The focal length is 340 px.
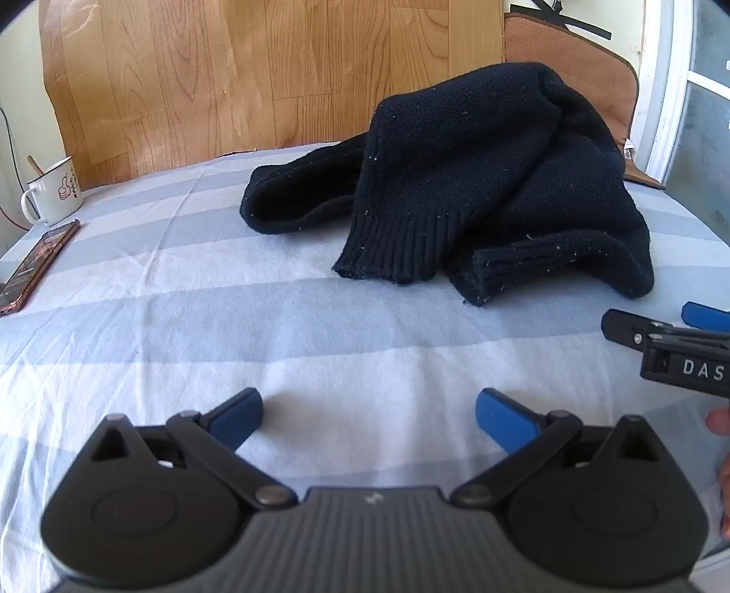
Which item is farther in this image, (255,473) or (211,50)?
(211,50)

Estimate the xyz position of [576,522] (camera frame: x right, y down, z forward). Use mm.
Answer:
(37, 38, 46)

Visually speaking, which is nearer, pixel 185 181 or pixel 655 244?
pixel 655 244

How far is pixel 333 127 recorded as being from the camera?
44.9 centimetres

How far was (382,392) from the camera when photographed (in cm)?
15.0

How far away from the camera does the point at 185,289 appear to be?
0.202 meters

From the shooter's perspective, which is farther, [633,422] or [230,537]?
[633,422]

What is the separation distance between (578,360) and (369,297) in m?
0.124

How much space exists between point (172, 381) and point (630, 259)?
27.4 centimetres

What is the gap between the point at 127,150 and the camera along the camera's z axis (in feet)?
1.320

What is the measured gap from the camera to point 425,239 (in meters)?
0.192

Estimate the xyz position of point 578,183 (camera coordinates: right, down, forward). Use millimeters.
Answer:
(134, -86, 181)

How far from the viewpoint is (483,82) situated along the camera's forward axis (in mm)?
166

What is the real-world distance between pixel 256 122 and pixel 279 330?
15.95 inches

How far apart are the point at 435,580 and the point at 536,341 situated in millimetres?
155

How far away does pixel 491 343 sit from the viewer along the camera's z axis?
170mm

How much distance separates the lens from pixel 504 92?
166mm
